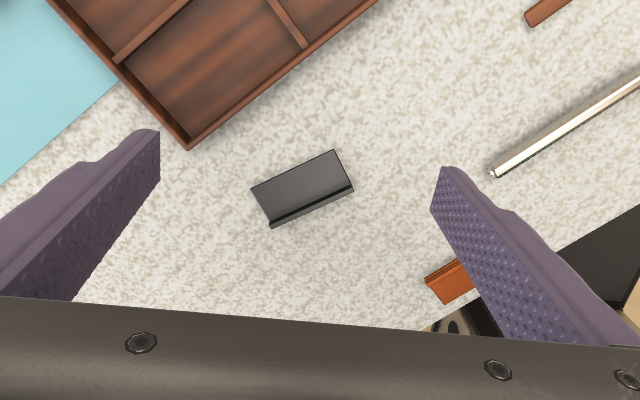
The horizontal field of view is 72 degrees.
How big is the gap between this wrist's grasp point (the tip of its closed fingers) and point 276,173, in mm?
169

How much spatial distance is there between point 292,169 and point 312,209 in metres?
0.038

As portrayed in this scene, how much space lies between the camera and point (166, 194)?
37.8 centimetres

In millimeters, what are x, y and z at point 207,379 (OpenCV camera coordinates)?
(-16, 26, 65)

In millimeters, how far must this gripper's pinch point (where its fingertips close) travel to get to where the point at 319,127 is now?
158

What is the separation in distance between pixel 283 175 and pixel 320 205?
1.58 inches

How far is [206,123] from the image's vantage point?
34.9 cm

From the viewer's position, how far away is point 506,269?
141mm

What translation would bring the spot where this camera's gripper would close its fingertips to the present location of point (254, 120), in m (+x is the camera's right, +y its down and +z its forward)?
(-0.044, -0.051, 0.146)

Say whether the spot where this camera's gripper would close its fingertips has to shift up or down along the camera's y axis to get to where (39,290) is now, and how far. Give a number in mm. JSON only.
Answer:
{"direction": "down", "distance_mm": 34}

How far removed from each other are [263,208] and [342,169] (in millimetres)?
76

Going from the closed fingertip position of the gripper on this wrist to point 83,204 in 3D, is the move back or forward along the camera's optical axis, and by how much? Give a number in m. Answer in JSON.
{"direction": "back", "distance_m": 0.080}

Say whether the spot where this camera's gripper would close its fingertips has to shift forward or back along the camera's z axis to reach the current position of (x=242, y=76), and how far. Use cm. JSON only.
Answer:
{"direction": "forward", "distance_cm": 12.7}

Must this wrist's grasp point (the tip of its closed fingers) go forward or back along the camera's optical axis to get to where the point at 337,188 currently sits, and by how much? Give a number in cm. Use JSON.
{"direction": "forward", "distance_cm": 17.1}

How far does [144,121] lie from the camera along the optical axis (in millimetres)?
351

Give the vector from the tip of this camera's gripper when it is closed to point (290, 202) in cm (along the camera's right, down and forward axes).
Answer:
(-1.7, 1.5, 17.5)

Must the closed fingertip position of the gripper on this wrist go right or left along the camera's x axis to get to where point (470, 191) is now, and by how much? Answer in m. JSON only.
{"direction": "right", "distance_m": 0.070}

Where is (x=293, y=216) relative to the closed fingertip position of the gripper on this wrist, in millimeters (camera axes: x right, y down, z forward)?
(-14, 27, 172)

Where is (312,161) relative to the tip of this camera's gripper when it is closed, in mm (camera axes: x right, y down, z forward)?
(2, -19, 160)

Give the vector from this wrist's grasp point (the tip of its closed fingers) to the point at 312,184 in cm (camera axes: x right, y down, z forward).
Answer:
(0.2, 0.0, 16.9)
